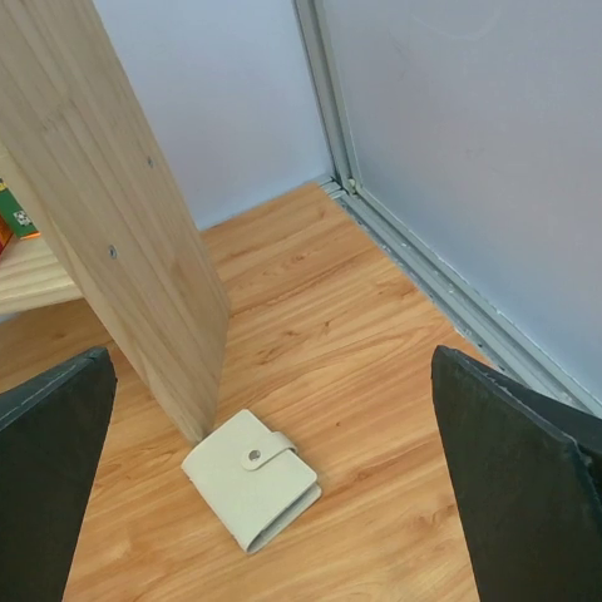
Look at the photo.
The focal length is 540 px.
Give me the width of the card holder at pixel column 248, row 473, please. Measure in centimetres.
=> 8.2cm
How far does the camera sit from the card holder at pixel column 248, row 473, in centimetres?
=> 43.6cm
